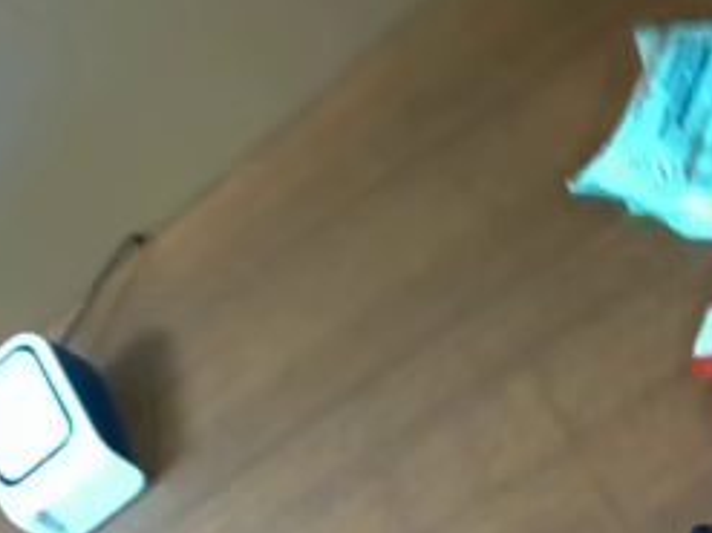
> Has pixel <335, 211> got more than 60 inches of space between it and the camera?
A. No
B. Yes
A
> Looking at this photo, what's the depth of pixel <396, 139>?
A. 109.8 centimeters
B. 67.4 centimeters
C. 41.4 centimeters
B
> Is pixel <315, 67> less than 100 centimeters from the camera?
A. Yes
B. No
A
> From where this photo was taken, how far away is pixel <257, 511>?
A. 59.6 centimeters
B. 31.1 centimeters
A
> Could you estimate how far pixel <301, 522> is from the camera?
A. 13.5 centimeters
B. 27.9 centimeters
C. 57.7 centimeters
C
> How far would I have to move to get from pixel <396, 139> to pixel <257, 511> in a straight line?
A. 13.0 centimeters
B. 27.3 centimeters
B
